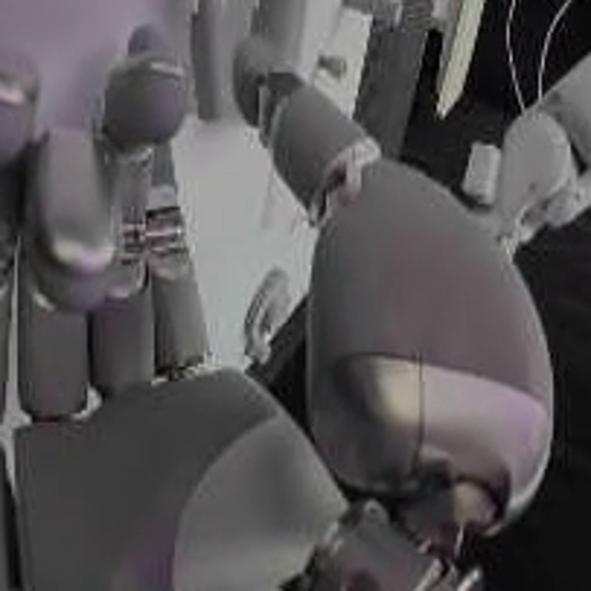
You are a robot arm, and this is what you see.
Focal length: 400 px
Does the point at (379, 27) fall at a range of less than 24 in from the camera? Yes
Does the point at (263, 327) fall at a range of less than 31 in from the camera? Yes
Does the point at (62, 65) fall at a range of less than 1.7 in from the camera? No
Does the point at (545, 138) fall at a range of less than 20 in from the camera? Yes
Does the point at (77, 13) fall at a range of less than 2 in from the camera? No
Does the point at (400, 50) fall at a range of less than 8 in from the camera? No
